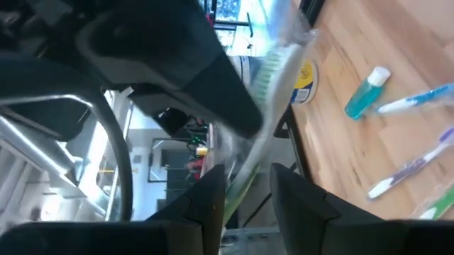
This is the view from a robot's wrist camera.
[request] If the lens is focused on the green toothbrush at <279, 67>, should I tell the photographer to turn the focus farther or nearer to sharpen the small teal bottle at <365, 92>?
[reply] farther
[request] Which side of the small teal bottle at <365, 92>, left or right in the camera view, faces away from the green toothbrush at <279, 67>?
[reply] right
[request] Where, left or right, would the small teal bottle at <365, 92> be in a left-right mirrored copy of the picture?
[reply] left
